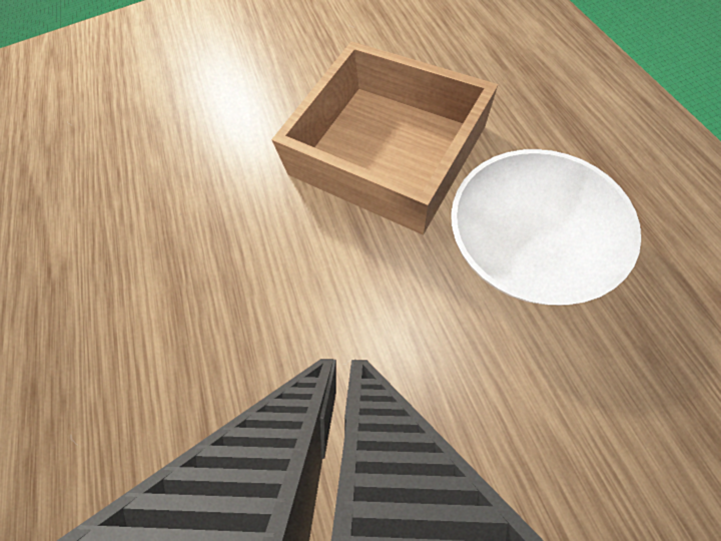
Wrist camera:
Query: Which has more distance from the camera: the bowl near column 546, row 227 or the tray near column 386, row 133?
Result: The tray
Query: I'd like to know which is nearer the camera: the point at column 71, row 12 or the point at column 118, row 224.
Result: The point at column 118, row 224
Query: Can you estimate how far the tray near column 386, row 133 is from the bowl near column 546, row 227 (millimetres)? No need to be exact.
Result: 140 mm
Query: For this photo, is the point at column 275, row 374 or the point at column 516, row 132 closer to the camera?
Result: The point at column 275, row 374
Query: Is the point at column 295, row 59 more distant from the camera than 200 mm?
Result: Yes
Query: In this picture, how far from the camera is the point at column 615, row 53 (millimetres)? No need to be exact.
Result: 286 mm
